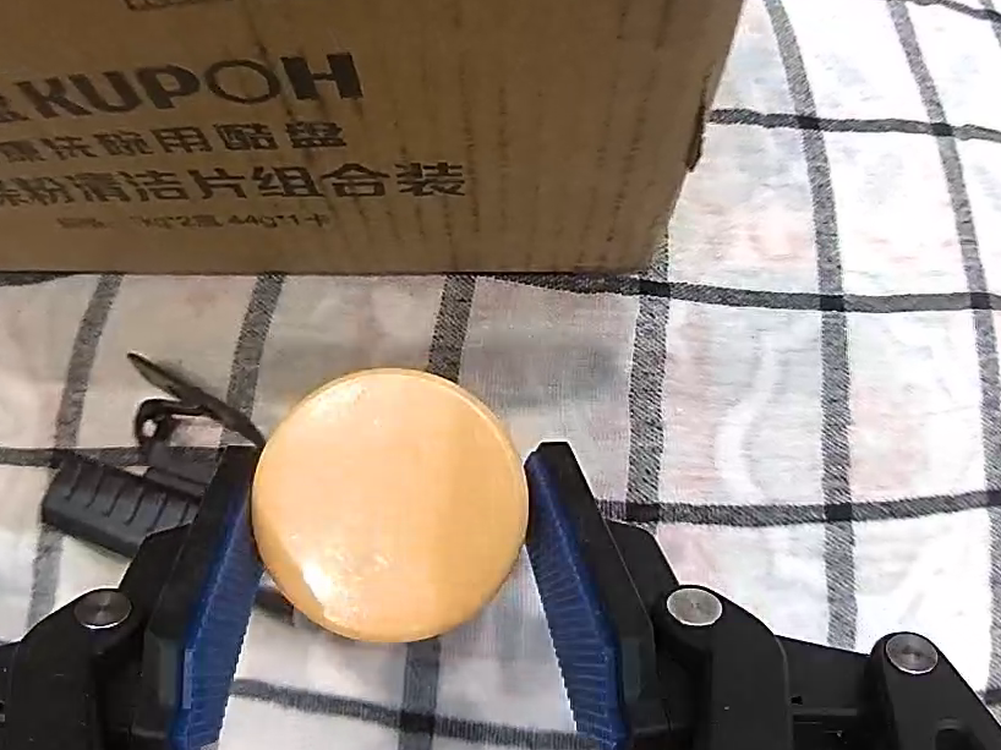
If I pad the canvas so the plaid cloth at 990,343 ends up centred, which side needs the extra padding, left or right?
right

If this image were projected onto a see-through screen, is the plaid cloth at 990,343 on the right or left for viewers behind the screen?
left

